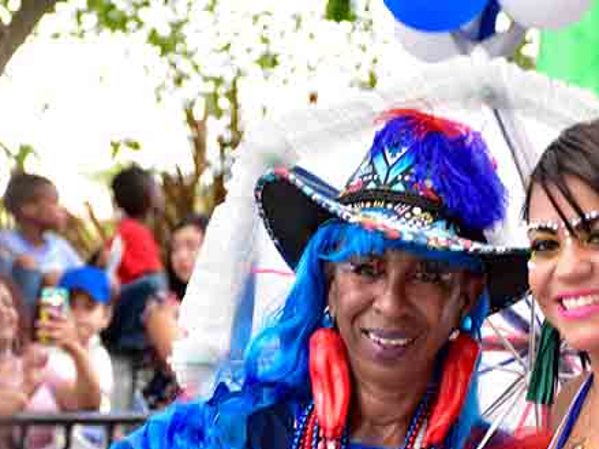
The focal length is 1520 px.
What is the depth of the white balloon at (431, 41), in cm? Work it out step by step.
Edge pixels: (395, 36), (461, 49)
True size: about 23.1 cm
Size in pixels = sqrt((461 - 395)^2 + (49 - 36)^2) = 67 px
Distance = focal length * true size / size in pixels = 1520 * 23.1 / 67 = 524.1 cm
